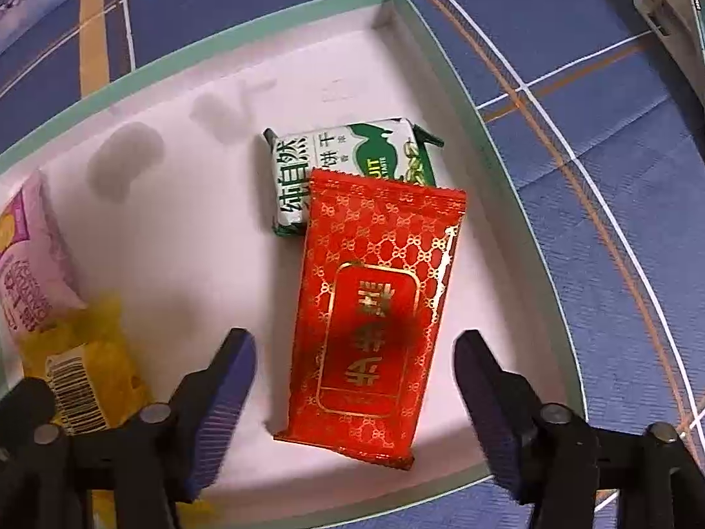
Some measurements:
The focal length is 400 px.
Looking at the gripper camera image, is the red pack at [381, 240] narrower than 90 millimeters?
(A) No (B) Yes
=> B
Relative to the photo, should the red pack at [381, 240] be pushed down or up so it arrives at the green pack at [381, 147]?
(A) down (B) up
=> B
